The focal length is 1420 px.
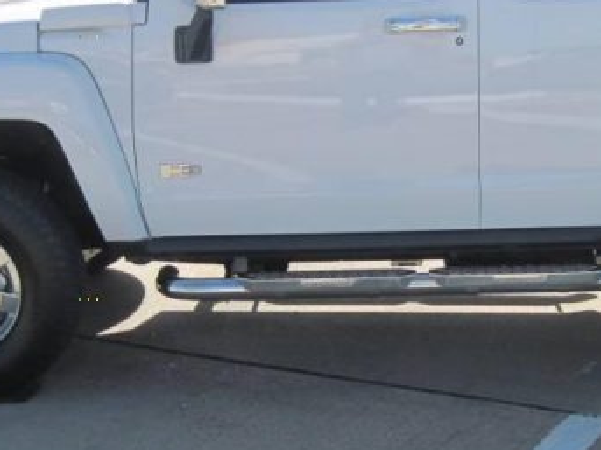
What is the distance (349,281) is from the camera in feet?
18.1

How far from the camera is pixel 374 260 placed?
18.5 feet

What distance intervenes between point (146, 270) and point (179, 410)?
7.27 feet

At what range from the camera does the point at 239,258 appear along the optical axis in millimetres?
5687

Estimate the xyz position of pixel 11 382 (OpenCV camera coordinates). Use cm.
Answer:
(-113, 62, 570)

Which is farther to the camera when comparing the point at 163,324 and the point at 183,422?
the point at 163,324

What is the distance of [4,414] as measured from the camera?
5642 mm

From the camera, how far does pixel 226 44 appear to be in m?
5.45

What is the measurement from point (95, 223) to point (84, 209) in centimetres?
14

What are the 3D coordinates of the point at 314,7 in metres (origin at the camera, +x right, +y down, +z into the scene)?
(0.05, -0.83, 5.43)

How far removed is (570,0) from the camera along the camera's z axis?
536 centimetres

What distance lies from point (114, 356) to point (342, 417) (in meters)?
1.29

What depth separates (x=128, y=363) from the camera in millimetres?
6212

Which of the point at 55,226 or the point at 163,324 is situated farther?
the point at 163,324

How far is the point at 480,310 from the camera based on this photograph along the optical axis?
6.94 meters

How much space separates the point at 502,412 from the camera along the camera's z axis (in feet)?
18.0

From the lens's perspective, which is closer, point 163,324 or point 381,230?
point 381,230

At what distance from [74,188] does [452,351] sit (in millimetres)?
1789

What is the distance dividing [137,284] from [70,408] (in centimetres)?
181

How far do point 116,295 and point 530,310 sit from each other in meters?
2.07

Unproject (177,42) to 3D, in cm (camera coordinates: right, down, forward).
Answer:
(-46, -69, 545)
